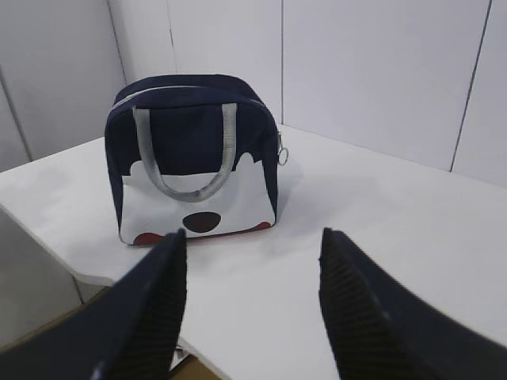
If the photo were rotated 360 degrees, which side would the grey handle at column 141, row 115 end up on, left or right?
Left.

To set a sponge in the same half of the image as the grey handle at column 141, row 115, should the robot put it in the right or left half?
Left.

